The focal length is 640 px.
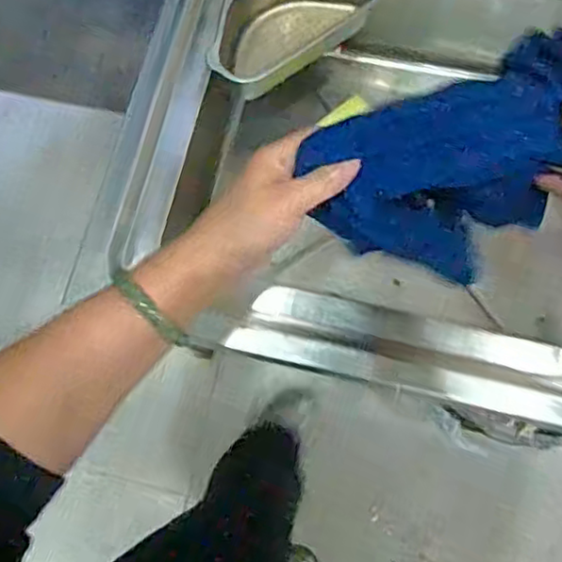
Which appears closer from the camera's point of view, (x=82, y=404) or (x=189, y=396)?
(x=82, y=404)

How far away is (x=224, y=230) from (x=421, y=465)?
100.5 centimetres

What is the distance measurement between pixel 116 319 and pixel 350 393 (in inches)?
38.42

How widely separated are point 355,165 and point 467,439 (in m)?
0.86

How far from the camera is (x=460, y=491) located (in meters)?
1.23

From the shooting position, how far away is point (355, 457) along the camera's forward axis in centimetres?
131.2

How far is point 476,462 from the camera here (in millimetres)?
1244

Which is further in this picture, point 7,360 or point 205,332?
point 205,332

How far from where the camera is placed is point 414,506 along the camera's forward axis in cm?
127.1

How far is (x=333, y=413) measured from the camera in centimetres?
129.3

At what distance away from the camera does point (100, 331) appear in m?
0.37

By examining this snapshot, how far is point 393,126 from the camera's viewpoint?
384mm

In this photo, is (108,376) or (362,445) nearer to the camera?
(108,376)

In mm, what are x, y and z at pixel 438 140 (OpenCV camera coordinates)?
(93, -86, 385)

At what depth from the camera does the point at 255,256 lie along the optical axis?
1.284ft

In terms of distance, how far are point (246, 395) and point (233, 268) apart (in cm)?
94.5

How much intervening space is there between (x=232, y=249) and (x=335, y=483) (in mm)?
1040

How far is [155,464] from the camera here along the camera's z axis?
128.8 cm

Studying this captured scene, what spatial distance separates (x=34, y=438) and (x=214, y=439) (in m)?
0.96

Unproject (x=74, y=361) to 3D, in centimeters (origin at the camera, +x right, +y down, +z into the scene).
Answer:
(-11.8, 4.4, 36.7)

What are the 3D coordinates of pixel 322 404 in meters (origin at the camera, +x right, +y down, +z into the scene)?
(0.073, 0.229, 1.274)
